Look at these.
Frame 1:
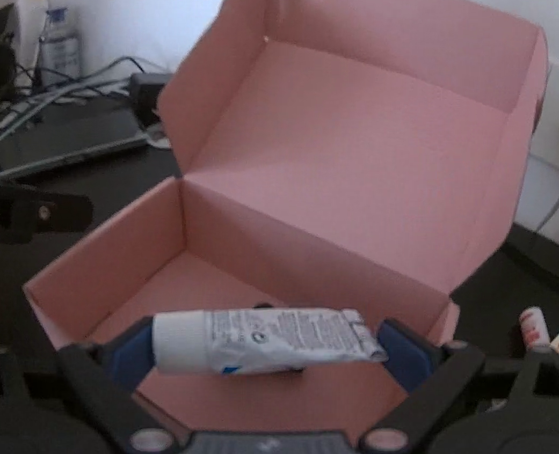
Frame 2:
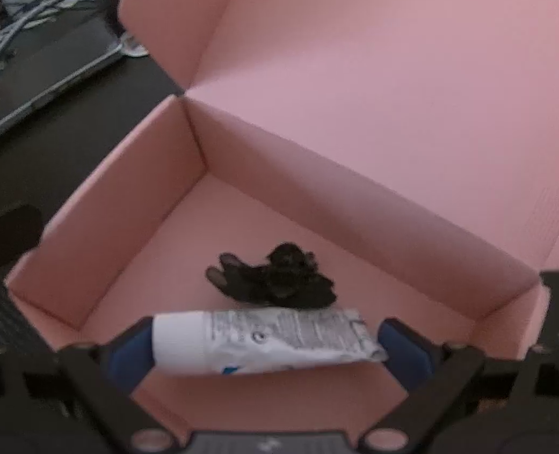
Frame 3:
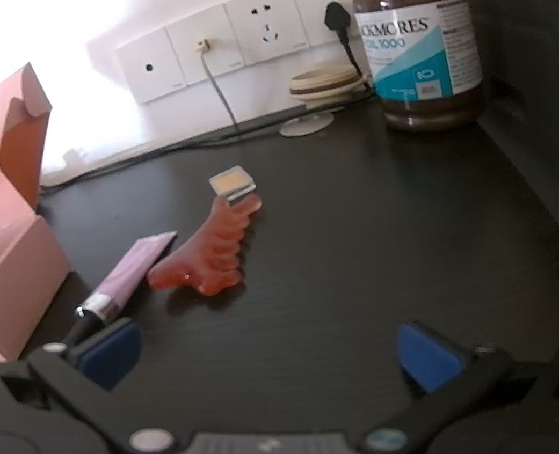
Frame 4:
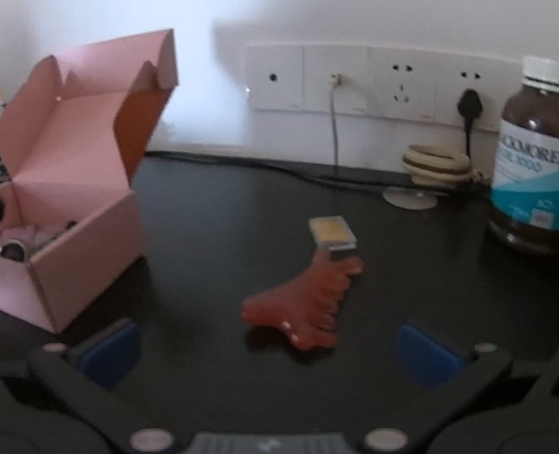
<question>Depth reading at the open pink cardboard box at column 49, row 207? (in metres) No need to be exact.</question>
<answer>0.34 meters</answer>
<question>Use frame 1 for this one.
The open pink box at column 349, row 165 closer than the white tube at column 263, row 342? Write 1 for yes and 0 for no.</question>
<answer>0</answer>
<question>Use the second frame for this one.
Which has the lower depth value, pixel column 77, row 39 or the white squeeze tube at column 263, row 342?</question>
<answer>the white squeeze tube at column 263, row 342</answer>
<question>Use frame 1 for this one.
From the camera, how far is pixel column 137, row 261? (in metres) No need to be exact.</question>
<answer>0.23 meters</answer>
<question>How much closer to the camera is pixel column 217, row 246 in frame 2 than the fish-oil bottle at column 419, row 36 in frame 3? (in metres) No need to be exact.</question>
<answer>0.06 meters</answer>
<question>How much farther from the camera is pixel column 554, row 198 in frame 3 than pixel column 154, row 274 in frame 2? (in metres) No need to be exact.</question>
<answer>0.06 meters</answer>
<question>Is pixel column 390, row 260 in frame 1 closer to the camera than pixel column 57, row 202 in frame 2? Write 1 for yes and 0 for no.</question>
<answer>1</answer>
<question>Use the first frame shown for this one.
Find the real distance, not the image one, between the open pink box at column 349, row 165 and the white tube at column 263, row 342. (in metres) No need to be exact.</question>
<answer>0.12 meters</answer>
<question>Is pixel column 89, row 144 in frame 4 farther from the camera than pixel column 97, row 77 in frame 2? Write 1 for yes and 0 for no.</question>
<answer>1</answer>
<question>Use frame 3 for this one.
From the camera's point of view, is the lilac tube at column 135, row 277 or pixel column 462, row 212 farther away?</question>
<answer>the lilac tube at column 135, row 277</answer>
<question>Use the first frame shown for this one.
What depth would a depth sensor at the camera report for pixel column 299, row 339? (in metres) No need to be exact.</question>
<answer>0.12 meters</answer>
